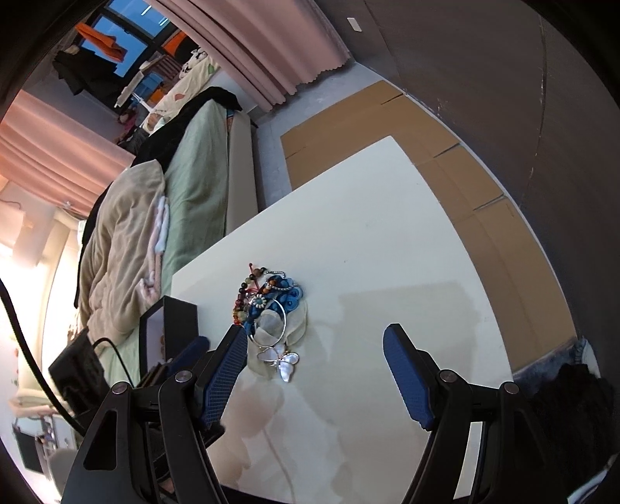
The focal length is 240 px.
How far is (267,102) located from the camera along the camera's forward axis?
1266 mm

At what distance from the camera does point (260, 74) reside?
1064 millimetres

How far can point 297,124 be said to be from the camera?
1.171 meters

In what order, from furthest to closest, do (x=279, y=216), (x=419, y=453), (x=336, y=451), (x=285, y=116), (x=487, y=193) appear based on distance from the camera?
(x=285, y=116)
(x=487, y=193)
(x=279, y=216)
(x=336, y=451)
(x=419, y=453)

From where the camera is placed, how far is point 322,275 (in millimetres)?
233

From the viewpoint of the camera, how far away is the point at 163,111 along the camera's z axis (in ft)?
3.806

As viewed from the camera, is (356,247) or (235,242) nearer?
(356,247)

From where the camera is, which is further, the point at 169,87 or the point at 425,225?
the point at 169,87

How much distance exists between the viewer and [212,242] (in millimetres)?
586

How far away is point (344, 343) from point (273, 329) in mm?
72

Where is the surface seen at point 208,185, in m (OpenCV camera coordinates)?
(-0.333, -0.259, 0.676)

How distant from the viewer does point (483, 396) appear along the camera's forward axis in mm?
63

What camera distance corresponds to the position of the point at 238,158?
0.916 meters

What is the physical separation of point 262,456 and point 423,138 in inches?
38.50

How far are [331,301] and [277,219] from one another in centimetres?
13.6

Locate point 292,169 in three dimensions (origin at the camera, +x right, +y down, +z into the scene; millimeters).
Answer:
(-96, -451, 1039)

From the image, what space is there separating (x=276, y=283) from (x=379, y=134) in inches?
34.36
